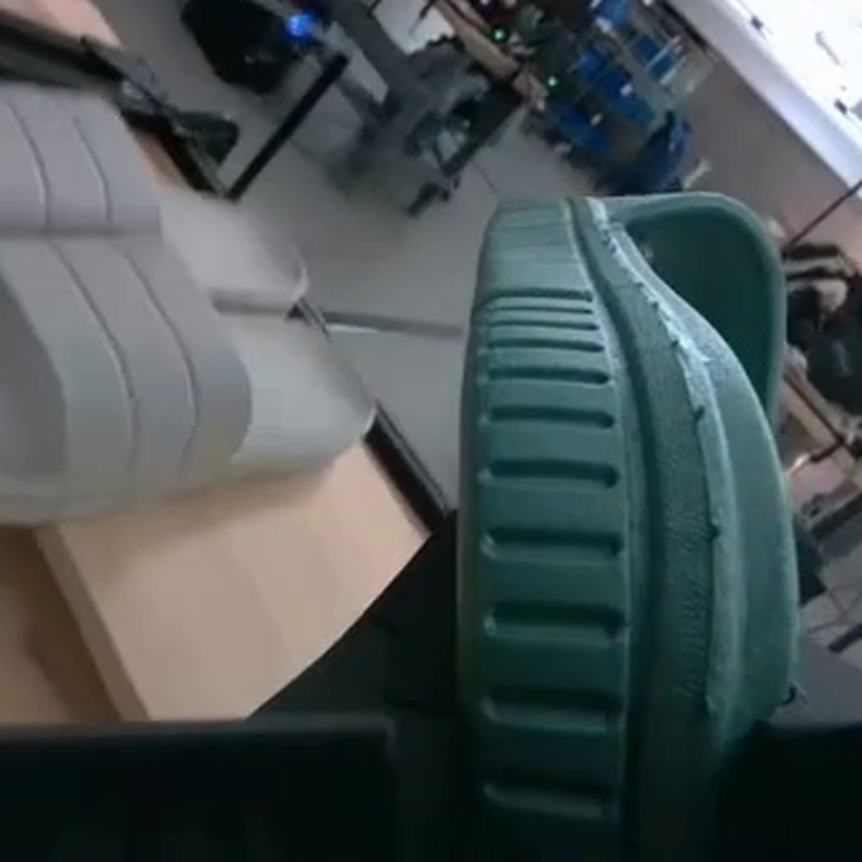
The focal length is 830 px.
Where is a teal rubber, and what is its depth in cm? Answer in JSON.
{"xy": [626, 583], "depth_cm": 6.3}
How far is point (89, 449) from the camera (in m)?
0.278
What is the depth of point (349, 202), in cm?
347.0
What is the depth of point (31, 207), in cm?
31.6
